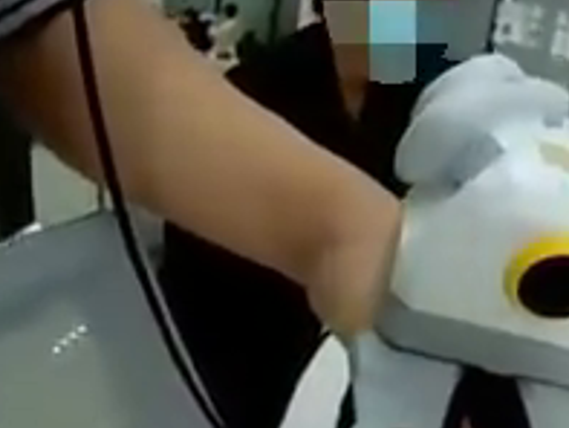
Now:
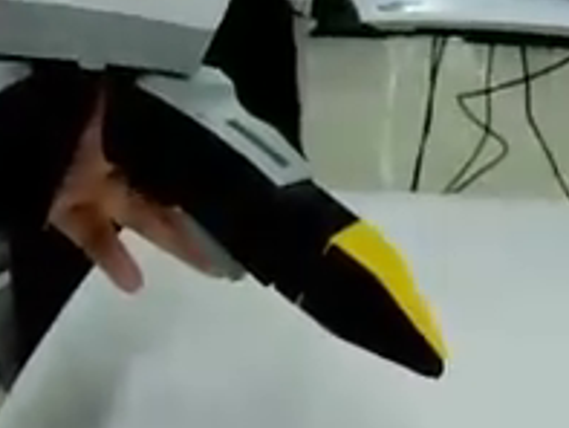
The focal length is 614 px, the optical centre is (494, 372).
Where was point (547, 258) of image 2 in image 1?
out of view
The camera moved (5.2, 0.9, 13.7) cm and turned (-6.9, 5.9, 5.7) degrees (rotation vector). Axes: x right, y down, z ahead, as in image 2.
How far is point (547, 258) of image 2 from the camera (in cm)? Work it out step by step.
Same point in image 1: out of view, so can't triangulate
Estimated depth ~ 39.2 cm
